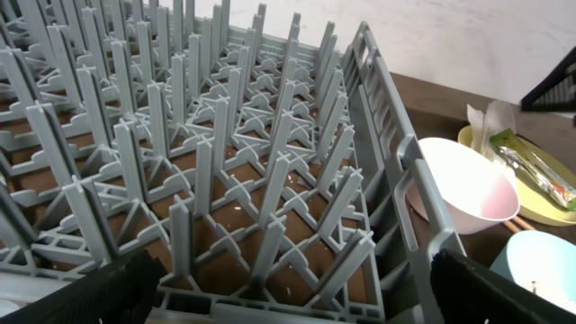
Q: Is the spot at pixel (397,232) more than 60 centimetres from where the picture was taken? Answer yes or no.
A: No
